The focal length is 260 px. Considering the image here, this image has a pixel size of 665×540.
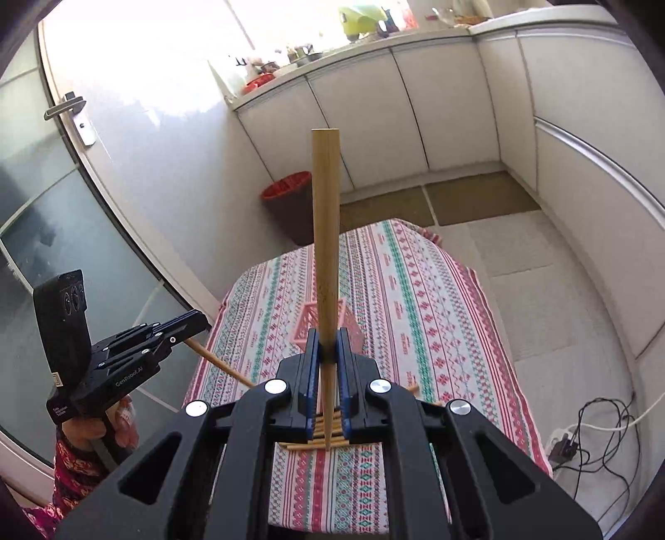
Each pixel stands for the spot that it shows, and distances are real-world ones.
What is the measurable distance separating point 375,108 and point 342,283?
0.88 m

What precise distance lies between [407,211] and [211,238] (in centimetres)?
84.2

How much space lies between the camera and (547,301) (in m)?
0.53

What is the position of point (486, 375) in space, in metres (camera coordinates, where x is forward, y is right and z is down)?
(0.288, 0.222, 0.141)

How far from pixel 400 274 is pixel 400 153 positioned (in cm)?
85.5

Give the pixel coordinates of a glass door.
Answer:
(62,207)

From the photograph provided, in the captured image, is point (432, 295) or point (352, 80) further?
point (352, 80)

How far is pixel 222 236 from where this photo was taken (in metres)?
0.89

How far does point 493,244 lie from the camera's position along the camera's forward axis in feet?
2.52

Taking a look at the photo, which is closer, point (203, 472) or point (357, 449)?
point (203, 472)

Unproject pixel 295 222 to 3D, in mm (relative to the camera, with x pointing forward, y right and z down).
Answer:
(1150, -149, -236)

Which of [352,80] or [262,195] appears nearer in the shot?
[352,80]

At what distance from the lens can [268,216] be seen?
47.55 inches

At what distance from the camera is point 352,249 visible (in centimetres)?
60.8

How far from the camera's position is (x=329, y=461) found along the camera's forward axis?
11.46 inches

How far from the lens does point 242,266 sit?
38.22 inches

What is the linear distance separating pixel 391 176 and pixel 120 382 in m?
1.30

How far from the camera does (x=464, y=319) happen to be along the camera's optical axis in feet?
1.21
